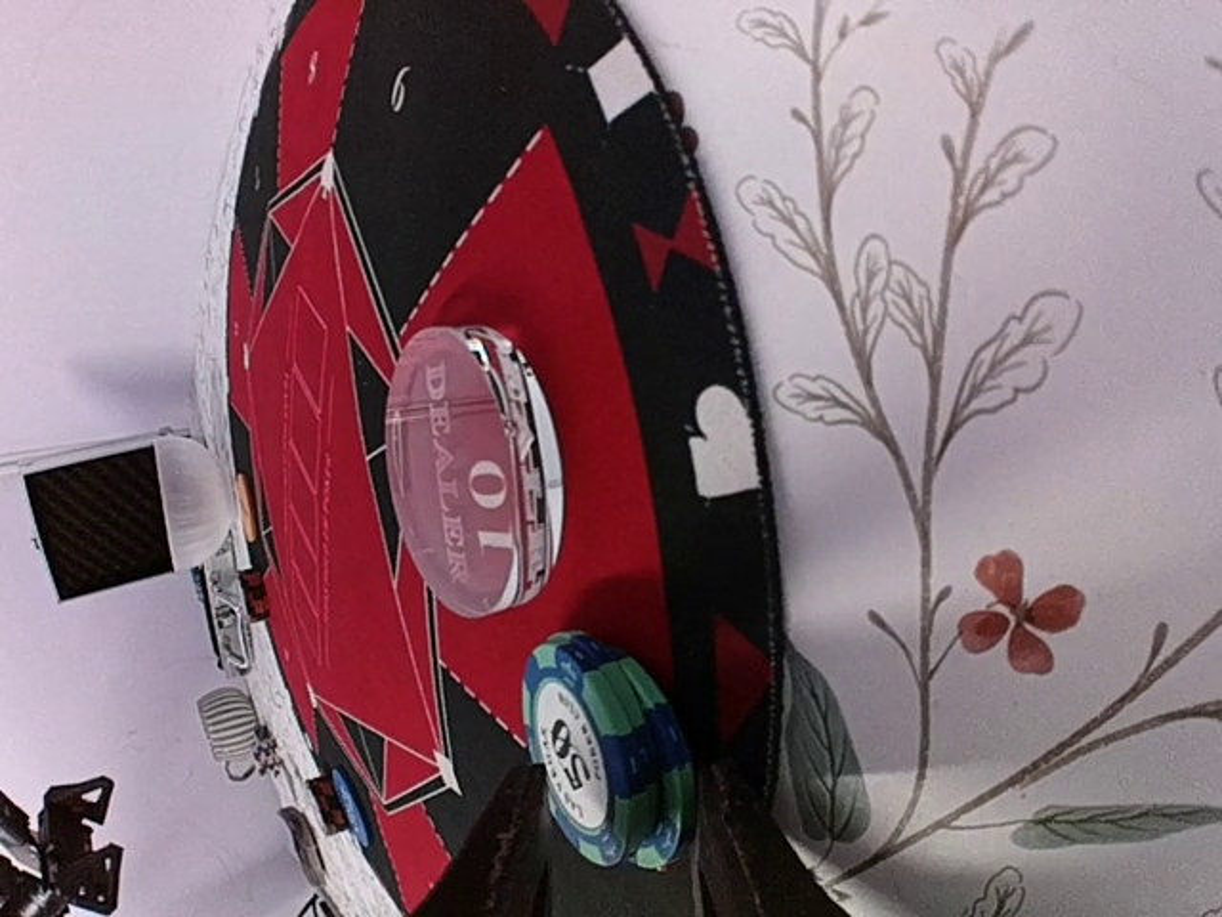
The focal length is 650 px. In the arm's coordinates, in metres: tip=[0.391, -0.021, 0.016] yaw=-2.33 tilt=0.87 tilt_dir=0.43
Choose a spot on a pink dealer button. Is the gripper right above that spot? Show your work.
Pink dealer button: pixel (468, 469)
Going straight down, the gripper lands at: (622, 788)
Gap right in the picture ≈ -0.048 m
Gap up in the picture ≈ 0.046 m
Picture right, in the arm's axes = (cos(yaw), sin(yaw)) = (cos(-2.33), sin(-2.33)) = (-0.688, -0.725)
Picture up, in the arm's axes = (-sin(yaw), cos(yaw)) = (0.725, -0.688)
Move = gap right · picture right + gap up · picture up = -0.048 · (-0.688, -0.725) + 0.046 · (0.725, -0.688) = (0.066, 0.003) m
Goal = tip + move = (0.391, -0.021) + (0.066, 0.003) = (0.457, -0.018) m
Distance to move = √(0.066² + 0.003²) = 0.066 m
Lined up (within 0.02 m)? 0.066 ≥ 0.02, so no
